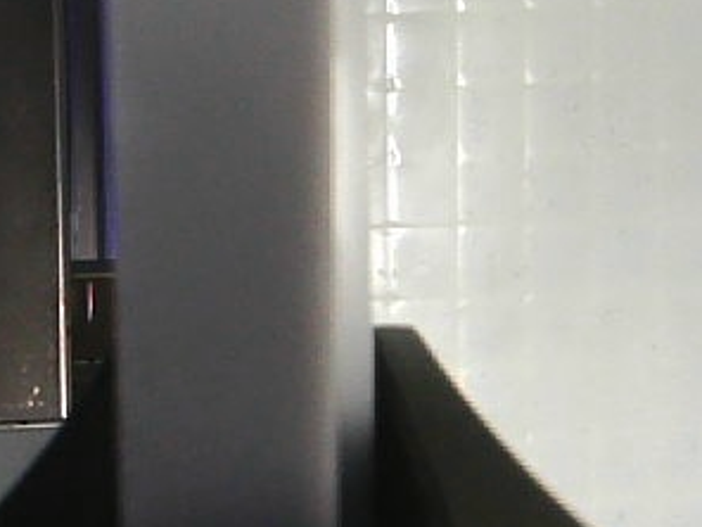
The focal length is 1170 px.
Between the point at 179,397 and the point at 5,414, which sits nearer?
the point at 179,397

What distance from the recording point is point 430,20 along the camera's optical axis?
1.016 feet

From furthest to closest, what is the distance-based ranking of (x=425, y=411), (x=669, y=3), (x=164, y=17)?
(x=669, y=3), (x=425, y=411), (x=164, y=17)

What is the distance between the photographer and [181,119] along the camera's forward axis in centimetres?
7.8

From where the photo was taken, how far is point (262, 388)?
0.082 meters

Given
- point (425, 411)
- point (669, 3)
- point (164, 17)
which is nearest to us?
point (164, 17)

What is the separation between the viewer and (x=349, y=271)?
0.276 feet

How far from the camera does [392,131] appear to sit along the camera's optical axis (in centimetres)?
32.2

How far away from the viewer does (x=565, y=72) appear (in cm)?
29.8

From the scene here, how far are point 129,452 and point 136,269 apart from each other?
0.041 feet

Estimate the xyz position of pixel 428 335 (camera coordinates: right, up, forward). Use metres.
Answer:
(0.015, -0.014, 0.243)

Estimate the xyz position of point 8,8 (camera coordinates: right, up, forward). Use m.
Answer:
(-0.095, 0.070, 0.313)

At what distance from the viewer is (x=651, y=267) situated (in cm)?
30.4

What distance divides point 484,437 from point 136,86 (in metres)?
0.041

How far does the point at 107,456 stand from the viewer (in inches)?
3.62

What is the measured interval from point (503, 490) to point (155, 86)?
1.55 inches

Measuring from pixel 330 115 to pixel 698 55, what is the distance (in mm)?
228

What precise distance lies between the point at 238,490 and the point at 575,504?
0.612ft

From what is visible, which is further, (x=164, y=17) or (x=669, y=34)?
(x=669, y=34)

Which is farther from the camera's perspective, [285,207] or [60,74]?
[60,74]

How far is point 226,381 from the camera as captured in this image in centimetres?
8.2

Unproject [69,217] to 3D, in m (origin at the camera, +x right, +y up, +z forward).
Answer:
(-0.079, 0.013, 0.327)
